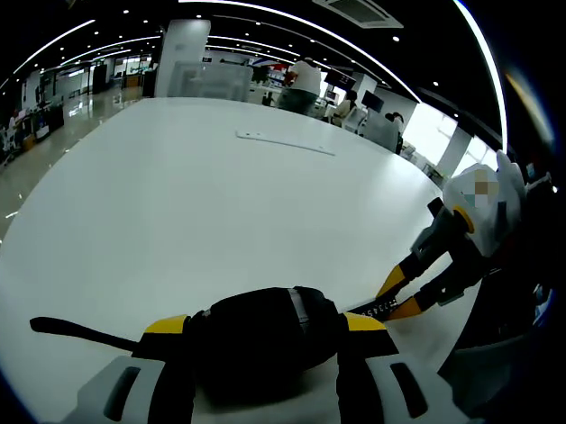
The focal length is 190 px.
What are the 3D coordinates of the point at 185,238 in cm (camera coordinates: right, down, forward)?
(-10.4, 2.7, 18.3)

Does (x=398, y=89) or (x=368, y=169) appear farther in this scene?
(x=398, y=89)

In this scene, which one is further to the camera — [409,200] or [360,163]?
[360,163]

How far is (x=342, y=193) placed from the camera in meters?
0.39

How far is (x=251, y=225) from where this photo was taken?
22.9 cm

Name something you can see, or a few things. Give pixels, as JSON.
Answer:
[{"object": "air vent", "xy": [360, 9]}, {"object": "white pillar", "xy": [181, 49]}]

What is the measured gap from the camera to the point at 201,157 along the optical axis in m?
0.32

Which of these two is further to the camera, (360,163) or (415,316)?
(360,163)

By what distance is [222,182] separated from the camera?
0.28 meters

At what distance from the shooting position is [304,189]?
1.116 ft

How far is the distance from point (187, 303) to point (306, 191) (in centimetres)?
26.3

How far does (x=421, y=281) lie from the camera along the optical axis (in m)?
0.25

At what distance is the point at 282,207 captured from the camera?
0.28 metres

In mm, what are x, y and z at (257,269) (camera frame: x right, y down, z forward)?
(-26, 58, 184)

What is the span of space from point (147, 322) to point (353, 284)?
22.0 cm

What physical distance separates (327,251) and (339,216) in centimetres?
9.3

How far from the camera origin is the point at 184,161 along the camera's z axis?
29.4 centimetres

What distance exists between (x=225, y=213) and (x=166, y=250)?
8.9 cm
